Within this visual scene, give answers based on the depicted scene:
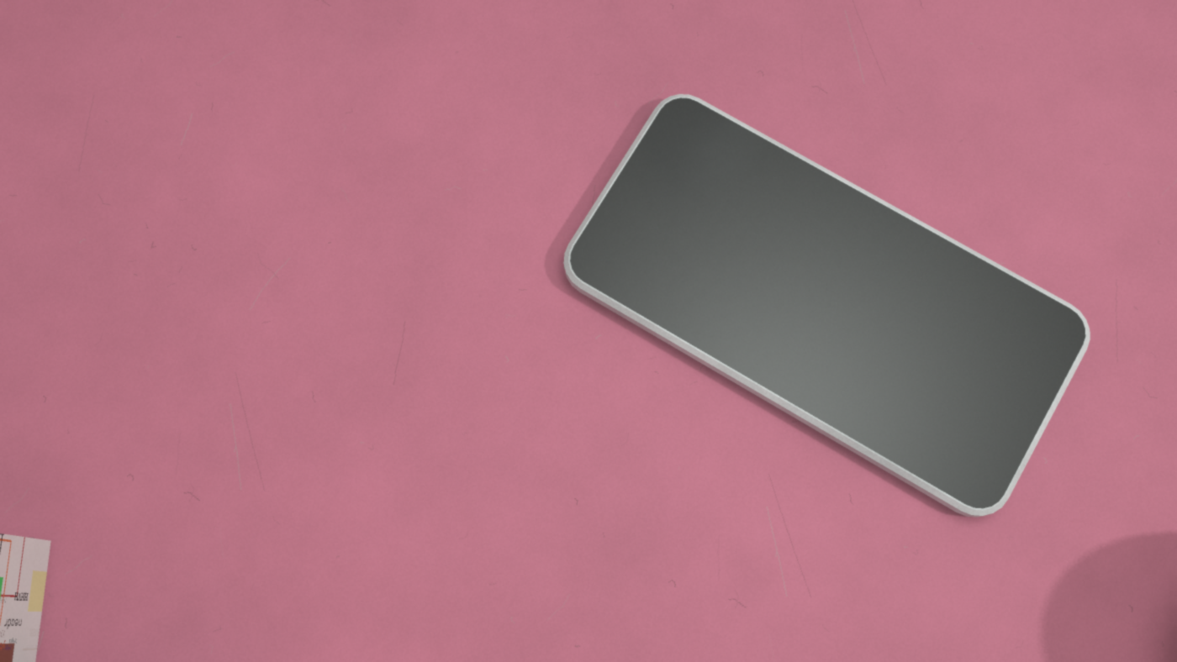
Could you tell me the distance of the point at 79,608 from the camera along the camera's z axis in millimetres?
364

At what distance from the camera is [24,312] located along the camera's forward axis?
0.386 m

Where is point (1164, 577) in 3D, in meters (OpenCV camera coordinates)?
(0.173, 0.074, 0.365)

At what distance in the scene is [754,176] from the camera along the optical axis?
1.268 ft

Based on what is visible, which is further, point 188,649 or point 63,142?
point 63,142

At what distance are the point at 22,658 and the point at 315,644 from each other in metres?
0.083

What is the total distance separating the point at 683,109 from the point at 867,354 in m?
0.097

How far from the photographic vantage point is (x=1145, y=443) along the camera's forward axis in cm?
37.5

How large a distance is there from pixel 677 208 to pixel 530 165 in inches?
2.01

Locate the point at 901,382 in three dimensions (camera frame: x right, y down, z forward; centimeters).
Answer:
(9.5, 1.6, 37.1)

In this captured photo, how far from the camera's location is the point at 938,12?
408 millimetres

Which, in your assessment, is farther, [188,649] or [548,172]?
[548,172]

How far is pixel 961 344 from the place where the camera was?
374 millimetres

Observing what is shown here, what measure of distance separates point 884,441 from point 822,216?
73mm

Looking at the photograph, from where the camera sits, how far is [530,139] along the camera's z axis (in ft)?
1.307

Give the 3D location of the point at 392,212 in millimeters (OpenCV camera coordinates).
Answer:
(-63, -38, 393)

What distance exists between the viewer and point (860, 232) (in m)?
0.382

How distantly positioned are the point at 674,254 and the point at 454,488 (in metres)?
0.099

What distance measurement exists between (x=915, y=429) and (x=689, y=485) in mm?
70

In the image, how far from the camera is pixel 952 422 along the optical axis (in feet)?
1.207
